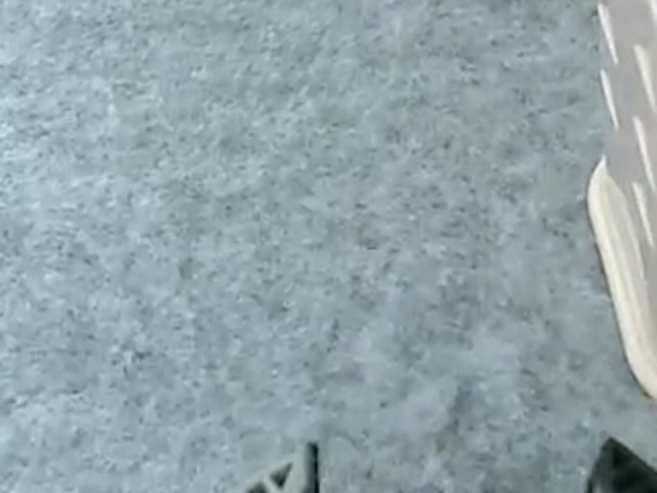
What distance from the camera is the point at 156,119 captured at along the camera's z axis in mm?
254

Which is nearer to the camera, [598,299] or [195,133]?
[598,299]

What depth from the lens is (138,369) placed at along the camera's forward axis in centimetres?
21.2

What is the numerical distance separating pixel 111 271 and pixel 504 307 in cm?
9.7

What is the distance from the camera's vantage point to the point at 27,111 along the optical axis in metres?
0.270

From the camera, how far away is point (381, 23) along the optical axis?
249 millimetres

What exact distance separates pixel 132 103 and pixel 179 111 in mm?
15

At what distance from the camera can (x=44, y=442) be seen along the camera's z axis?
8.25 inches

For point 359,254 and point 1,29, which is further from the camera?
point 1,29

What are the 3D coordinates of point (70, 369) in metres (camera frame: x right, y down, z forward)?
(-0.059, 0.028, 0.218)

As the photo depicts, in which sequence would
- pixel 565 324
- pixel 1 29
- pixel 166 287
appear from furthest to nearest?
pixel 1 29, pixel 166 287, pixel 565 324

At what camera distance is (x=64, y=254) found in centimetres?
23.7

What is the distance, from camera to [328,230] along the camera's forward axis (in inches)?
8.55

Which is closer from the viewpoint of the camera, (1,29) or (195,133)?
(195,133)

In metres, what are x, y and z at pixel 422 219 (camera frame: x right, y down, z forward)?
(0.022, -0.006, 0.211)

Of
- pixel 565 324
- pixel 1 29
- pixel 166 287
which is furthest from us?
pixel 1 29

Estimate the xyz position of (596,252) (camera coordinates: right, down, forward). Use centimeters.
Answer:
(5.7, 0.1, 19.4)

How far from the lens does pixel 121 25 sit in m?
0.279

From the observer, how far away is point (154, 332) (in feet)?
0.710

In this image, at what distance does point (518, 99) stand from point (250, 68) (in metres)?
0.074

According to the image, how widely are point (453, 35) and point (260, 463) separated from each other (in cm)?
11.9

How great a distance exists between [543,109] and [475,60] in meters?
0.024

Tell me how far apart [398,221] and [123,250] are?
0.069 m
